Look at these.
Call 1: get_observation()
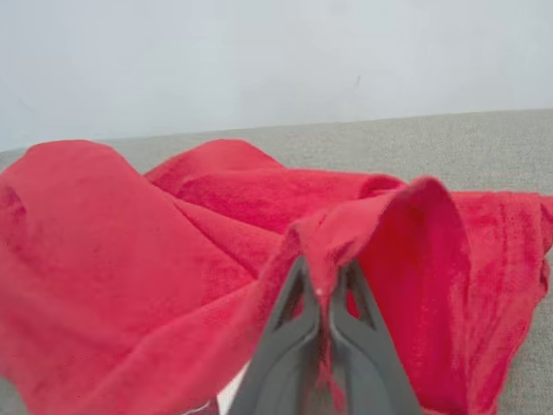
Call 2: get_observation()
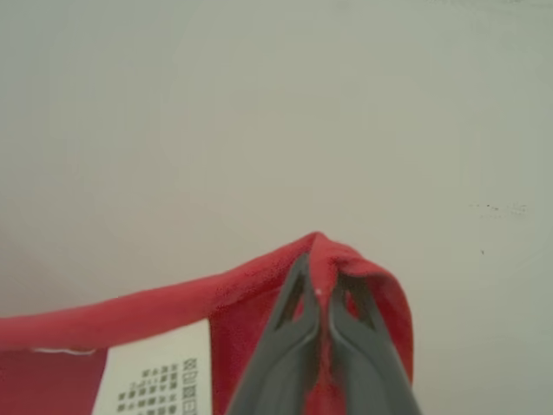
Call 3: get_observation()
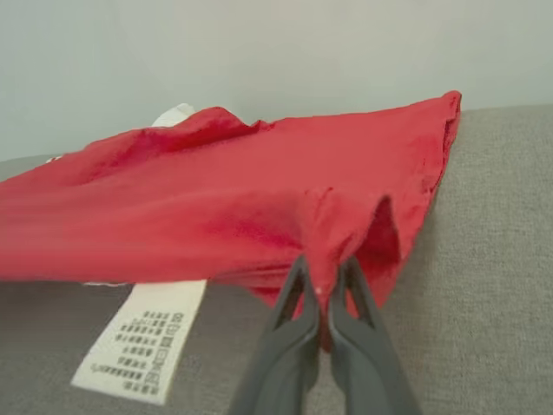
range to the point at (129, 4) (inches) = 22.9
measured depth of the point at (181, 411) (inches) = 7.3
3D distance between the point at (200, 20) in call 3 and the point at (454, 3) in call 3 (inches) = 11.6
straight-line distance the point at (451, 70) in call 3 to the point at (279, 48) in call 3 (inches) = 8.0
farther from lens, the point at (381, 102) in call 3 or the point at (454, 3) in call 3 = point at (381, 102) in call 3
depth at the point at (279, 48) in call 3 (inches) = 21.0
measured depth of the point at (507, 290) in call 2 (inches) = 10.6
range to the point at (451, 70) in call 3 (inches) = 18.3
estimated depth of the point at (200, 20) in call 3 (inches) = 21.8
